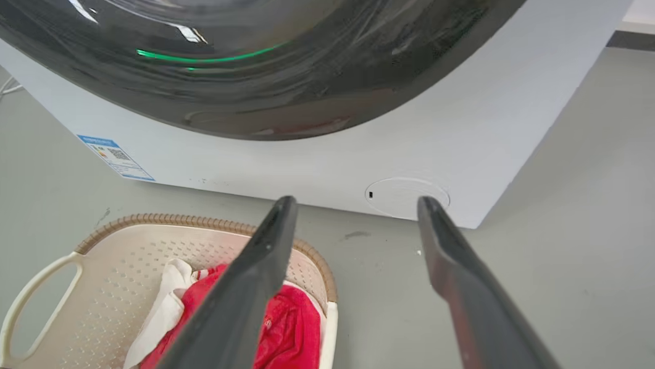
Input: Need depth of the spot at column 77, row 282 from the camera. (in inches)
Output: It's 14.3 inches away.
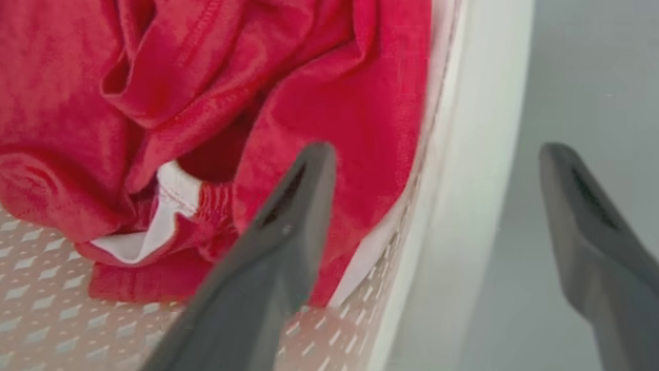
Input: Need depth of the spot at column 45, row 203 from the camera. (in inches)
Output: It's 9.2 inches away.
